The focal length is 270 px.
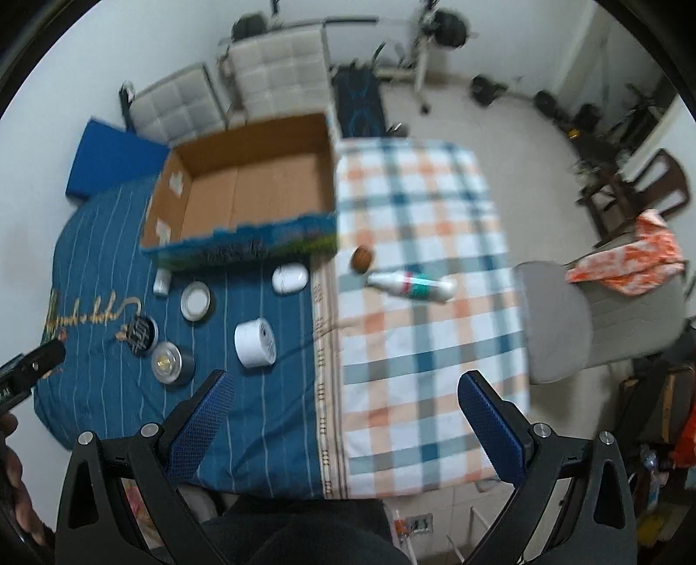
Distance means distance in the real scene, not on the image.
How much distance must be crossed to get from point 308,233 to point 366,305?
14.6cm

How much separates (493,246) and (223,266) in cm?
50.0

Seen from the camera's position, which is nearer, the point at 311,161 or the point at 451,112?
the point at 311,161

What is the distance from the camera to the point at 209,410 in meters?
0.091

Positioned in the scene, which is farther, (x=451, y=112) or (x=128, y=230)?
(x=451, y=112)

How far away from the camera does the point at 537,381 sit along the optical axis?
64.1cm

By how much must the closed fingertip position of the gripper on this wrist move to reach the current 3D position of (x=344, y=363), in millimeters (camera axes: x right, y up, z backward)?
(-2, -68, -271)

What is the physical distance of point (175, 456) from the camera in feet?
0.209

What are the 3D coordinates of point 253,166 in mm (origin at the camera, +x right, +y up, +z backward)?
(-199, 279, -508)

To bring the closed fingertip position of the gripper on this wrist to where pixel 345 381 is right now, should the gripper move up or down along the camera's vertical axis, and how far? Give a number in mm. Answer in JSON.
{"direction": "down", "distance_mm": 95}

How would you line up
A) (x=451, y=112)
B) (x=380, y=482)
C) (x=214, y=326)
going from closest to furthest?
(x=380, y=482), (x=214, y=326), (x=451, y=112)

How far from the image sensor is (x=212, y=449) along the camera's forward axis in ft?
1.188

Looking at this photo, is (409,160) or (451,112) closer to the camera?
(409,160)

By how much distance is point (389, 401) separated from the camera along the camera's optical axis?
1.251 ft

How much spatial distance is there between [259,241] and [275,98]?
966 mm

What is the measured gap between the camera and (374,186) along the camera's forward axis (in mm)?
485

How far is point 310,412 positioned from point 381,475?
154 millimetres

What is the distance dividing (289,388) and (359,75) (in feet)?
6.413

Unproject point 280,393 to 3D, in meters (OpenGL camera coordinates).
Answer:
(-0.101, -0.154, -0.390)

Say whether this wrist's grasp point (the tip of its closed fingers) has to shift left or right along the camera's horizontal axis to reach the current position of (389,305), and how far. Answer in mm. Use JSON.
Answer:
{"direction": "right", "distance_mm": 69}

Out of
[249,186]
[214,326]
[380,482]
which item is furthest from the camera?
[249,186]

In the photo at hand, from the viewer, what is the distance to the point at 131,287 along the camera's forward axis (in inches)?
17.77

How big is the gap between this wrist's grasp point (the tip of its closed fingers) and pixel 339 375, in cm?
28.0

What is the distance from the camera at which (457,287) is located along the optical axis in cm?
42.5

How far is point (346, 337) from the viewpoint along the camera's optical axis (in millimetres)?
411

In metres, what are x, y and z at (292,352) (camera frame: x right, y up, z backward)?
(-0.083, -0.090, -0.408)

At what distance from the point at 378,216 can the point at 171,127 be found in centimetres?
100.0
